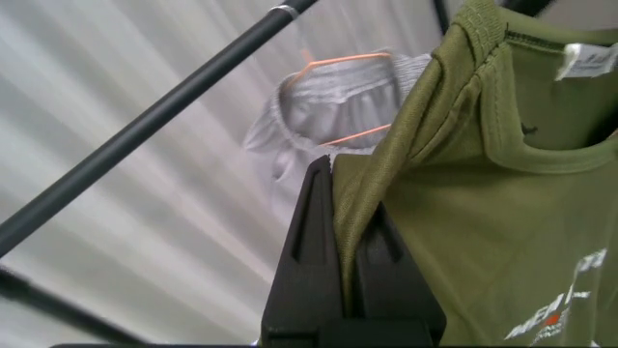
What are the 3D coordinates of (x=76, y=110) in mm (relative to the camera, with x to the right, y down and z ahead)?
(-609, -171, 802)

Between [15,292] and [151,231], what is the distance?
0.741 meters

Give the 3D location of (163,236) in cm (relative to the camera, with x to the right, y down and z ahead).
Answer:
(-48.7, 20.2, 103.6)

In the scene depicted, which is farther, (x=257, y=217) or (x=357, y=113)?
(x=257, y=217)

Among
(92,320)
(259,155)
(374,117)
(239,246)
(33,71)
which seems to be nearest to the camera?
(92,320)

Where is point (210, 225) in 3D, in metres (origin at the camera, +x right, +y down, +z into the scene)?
(-0.354, 0.178, 1.111)

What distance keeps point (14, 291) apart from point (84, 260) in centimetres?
73.4

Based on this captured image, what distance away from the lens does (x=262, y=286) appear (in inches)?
51.98

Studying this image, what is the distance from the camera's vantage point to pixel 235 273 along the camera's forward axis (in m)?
1.231

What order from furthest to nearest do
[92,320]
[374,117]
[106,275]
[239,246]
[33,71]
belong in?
[239,246] → [106,275] → [33,71] → [374,117] → [92,320]

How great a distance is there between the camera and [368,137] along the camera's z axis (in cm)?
51.6

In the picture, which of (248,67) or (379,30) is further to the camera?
(379,30)

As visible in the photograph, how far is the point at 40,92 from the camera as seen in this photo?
0.753m

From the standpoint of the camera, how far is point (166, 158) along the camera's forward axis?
965 mm

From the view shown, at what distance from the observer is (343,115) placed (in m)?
0.497

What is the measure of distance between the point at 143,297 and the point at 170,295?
0.093 m

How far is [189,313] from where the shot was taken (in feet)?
3.853

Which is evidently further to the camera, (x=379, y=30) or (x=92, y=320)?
(x=379, y=30)

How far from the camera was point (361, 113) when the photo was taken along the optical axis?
488 mm

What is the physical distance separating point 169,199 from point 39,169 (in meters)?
0.342

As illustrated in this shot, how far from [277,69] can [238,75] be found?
0.135 meters

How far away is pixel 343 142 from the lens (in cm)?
53.2

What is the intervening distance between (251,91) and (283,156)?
1.720 feet
